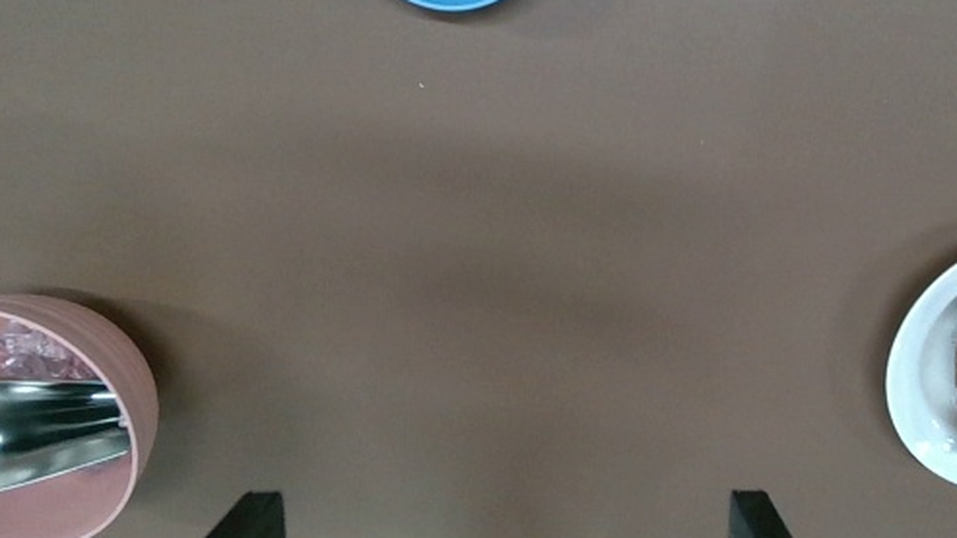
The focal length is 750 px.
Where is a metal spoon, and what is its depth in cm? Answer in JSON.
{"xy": [0, 432], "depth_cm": 55.8}
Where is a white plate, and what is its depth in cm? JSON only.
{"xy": [928, 422], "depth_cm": 60.2}
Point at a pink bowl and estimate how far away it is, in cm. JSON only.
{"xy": [66, 509], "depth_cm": 57.6}
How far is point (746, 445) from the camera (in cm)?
62.7
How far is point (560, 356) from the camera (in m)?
0.605
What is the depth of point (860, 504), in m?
0.642
